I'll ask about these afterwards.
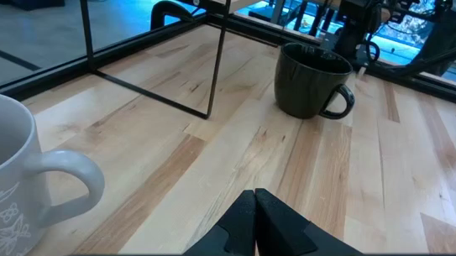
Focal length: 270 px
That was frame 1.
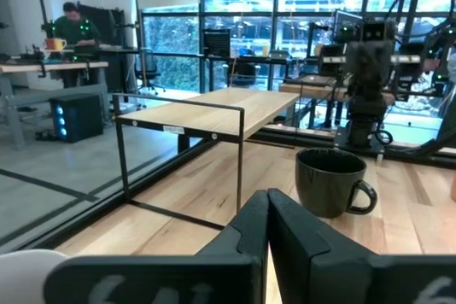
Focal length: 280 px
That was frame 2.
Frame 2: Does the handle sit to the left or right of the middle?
right
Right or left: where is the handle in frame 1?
left
